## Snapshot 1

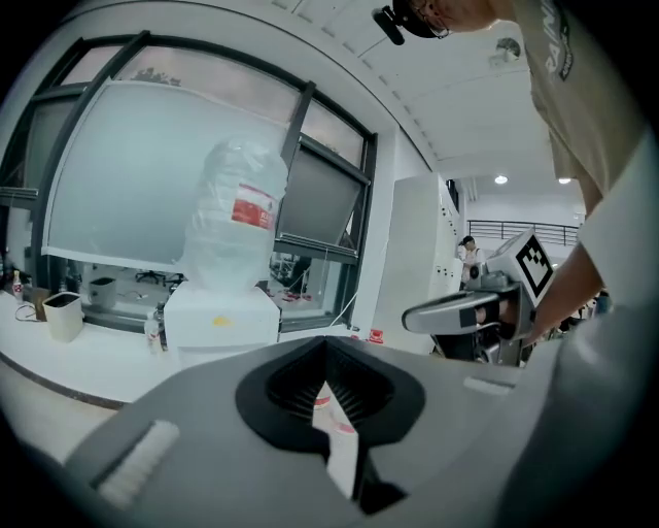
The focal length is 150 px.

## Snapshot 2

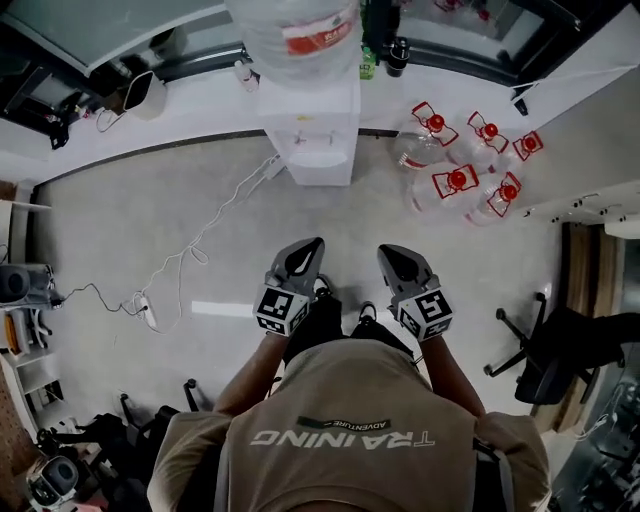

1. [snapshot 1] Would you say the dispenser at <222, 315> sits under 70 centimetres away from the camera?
yes
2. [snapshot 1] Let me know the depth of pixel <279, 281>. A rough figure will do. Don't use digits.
one hundred twenty-five centimetres
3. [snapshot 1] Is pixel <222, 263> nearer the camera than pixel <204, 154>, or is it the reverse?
pixel <222, 263>
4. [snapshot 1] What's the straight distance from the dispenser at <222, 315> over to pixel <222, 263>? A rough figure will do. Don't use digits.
thirteen centimetres
